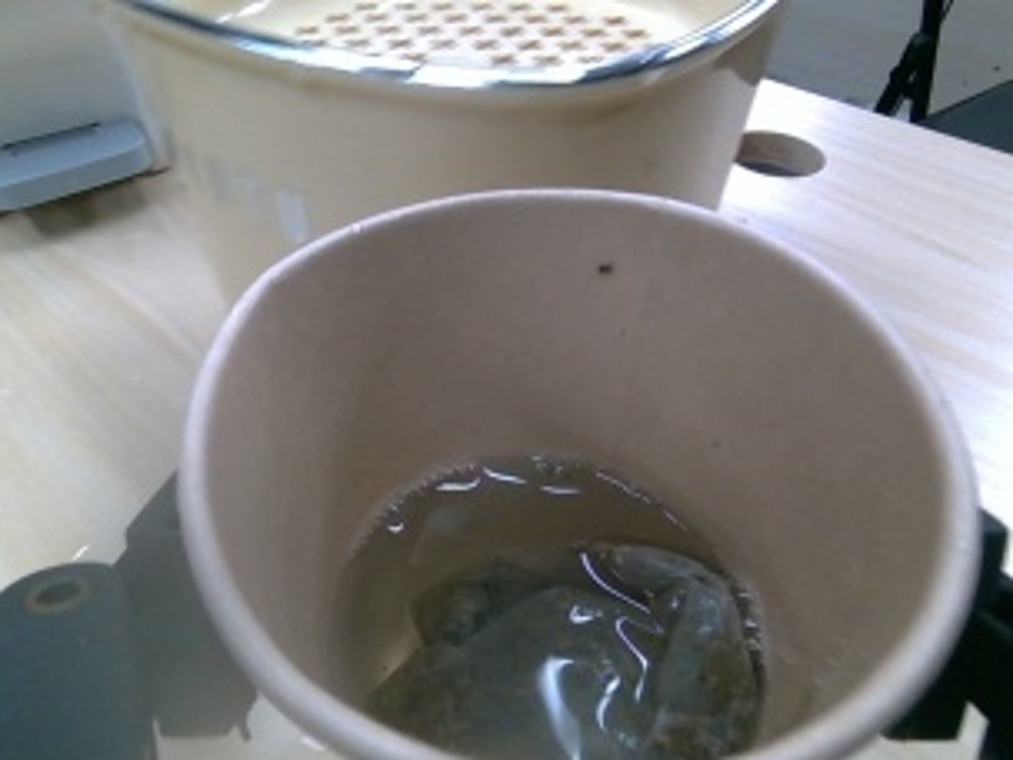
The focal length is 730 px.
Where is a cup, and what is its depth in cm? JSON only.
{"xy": [578, 325], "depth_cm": 11.9}
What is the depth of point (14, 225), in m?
0.32
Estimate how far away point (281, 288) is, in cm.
8.7
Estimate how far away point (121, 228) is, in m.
0.32
